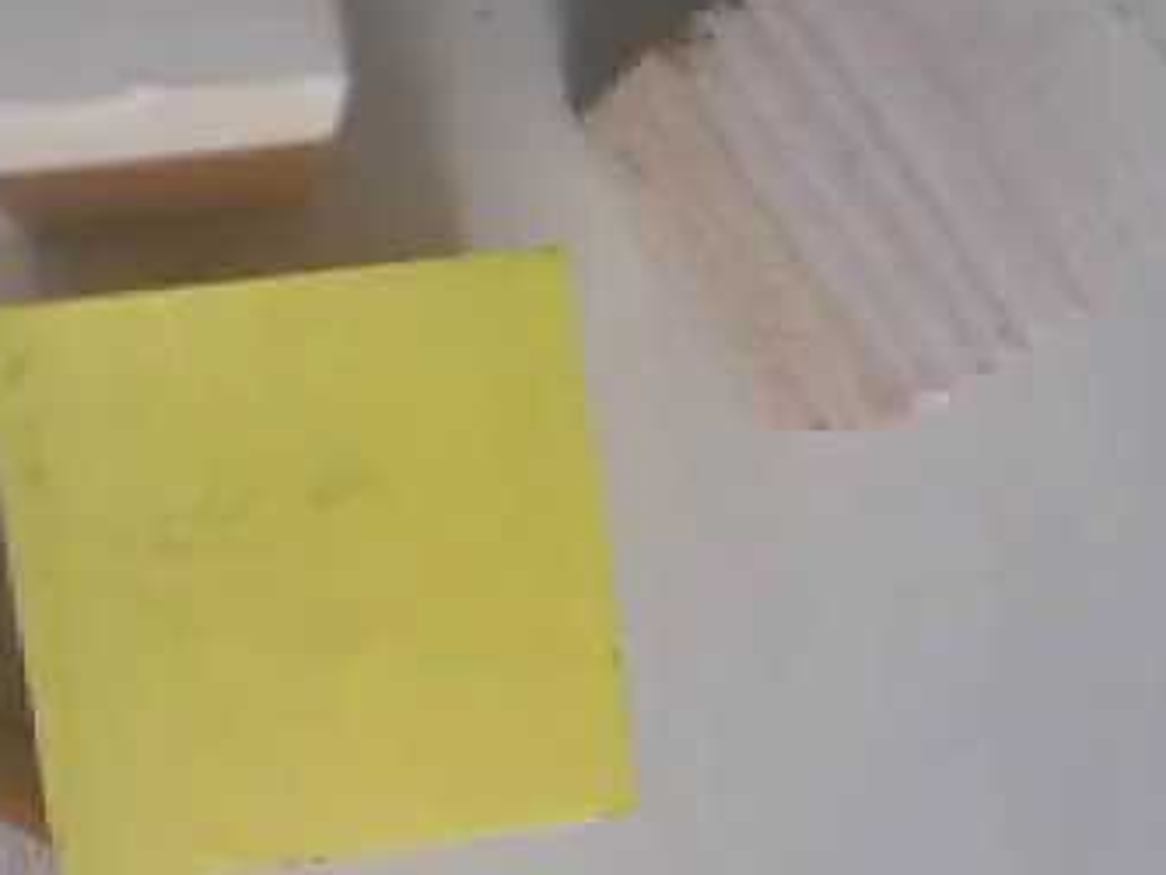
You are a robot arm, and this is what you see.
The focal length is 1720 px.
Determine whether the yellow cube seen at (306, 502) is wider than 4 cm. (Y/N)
Y
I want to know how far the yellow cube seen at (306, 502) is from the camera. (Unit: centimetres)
17.2
